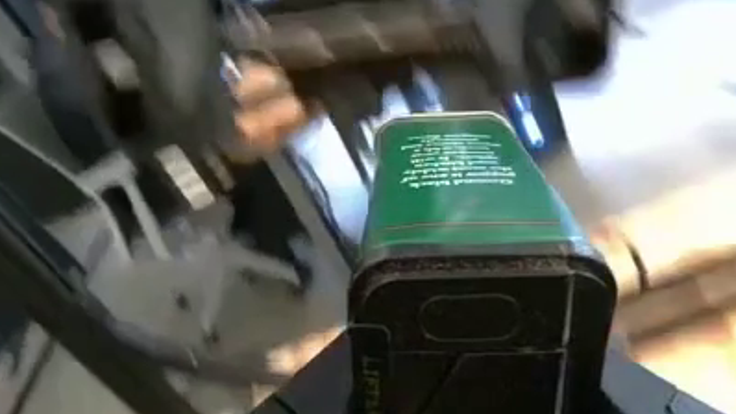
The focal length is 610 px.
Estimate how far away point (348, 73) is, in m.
0.218
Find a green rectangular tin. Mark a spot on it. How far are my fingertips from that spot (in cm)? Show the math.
Where the fingertips would meet: pixel (467, 349), depth ≈ 10.9 cm
Green rectangular tin: pixel (483, 291), depth ≈ 7.1 cm
Ahead = object depth - fingertip depth = 7.1 - 10.9 = -3.8 cm
Right of the fingertips ≈ -0.2 cm
Down from the fingertips ≈ -1.3 cm
Straight-line distance = √(ahead² + right² + down²) = √((-3.8)² + (-0.2)² + (-1.3)²) = 4.0 cm
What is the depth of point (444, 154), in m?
0.103
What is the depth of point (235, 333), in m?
2.207
